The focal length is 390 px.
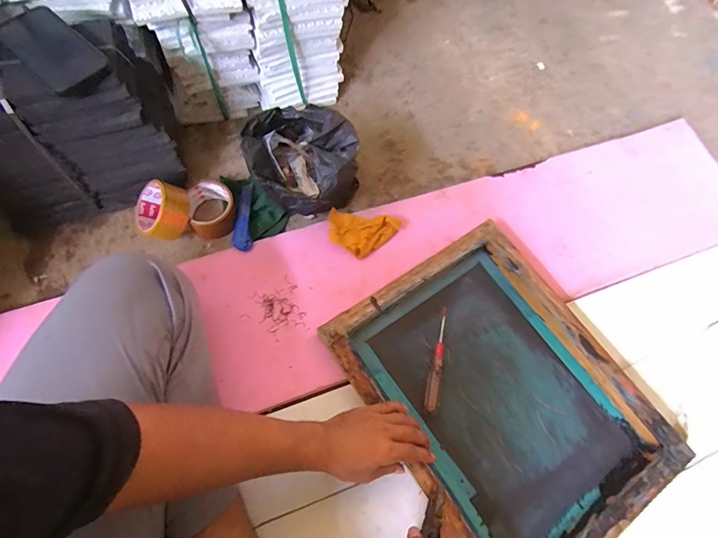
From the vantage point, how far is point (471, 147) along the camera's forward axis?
79.1cm

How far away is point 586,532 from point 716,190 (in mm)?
678

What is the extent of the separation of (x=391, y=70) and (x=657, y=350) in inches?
28.75

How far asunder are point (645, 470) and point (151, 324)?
689 millimetres

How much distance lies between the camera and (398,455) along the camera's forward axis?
49.0 centimetres

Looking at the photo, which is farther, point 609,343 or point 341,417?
point 609,343

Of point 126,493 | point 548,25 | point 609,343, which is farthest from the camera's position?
point 548,25

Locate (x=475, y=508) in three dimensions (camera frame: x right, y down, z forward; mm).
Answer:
(161, 331, 540)

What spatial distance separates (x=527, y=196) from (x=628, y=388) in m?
0.361

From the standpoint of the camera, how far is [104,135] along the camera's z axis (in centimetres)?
55.9

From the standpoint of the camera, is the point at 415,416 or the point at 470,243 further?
the point at 470,243

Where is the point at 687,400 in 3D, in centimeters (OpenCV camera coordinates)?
(52.0, 20.9, 61.9)

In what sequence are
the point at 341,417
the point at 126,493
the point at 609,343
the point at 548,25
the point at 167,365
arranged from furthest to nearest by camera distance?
1. the point at 548,25
2. the point at 609,343
3. the point at 341,417
4. the point at 167,365
5. the point at 126,493

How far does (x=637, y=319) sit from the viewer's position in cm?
66.4

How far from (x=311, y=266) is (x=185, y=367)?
25.2cm

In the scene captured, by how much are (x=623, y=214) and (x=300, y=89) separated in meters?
0.656

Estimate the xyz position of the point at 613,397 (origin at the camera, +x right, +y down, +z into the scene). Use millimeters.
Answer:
(388, 196, 596)

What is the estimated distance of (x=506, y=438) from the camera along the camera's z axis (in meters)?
0.572

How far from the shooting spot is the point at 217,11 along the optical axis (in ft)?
1.891

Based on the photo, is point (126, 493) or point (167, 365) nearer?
point (126, 493)

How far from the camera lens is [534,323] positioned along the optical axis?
2.110ft

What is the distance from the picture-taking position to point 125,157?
60.3 centimetres

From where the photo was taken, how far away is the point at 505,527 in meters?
0.531
